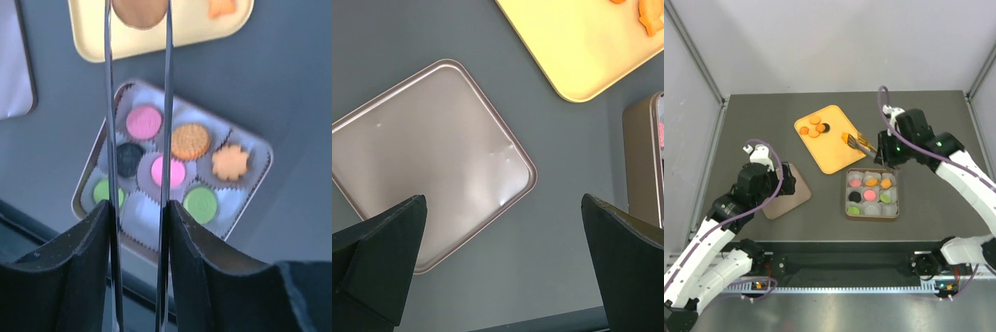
> Less than 0.3 m from the camera: is that where the surface at [11, 119] is? (Y/N)
N
> Please determine whether the surface at [28, 123] is closer to the camera than the surface at [144, 171]. (Y/N)
N
> What's the as-the-crow-flies distance from the surface at [214, 117] to the surface at [11, 119] in meters?
0.305 m
> Tell me how far it is between the surface at [3, 90] and the surface at [144, 171]. Measure in meters.
0.254 m
> Let me check the distance from the surface at [284, 38] to the surface at [311, 193]. Measure in meters.
0.180 m
> Depth to the surface at [311, 193], please. Measure in meters.
0.329 m
> In this picture, how far from the camera is the surface at [3, 90] in meters?
0.392 m
> From this vantage point, how far off is the surface at [284, 38] in meters?
0.310 m
